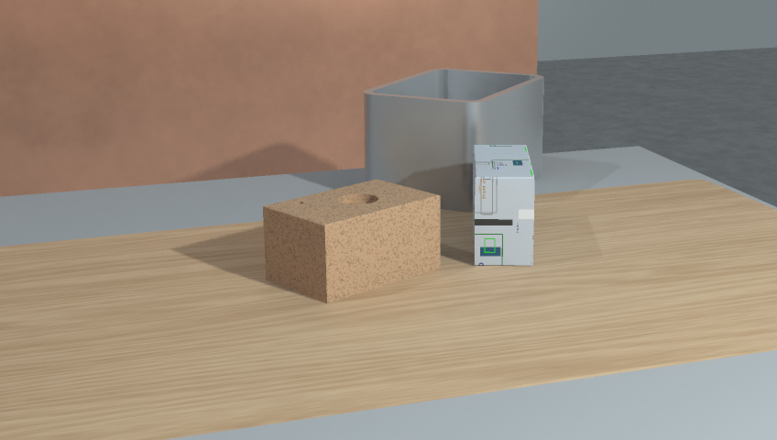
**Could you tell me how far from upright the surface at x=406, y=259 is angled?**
0°

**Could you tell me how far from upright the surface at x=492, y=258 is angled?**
0°

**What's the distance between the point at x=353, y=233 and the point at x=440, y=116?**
184 mm

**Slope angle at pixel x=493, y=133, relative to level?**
90°

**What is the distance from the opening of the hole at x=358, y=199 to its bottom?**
5 mm

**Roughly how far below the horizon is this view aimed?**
16°

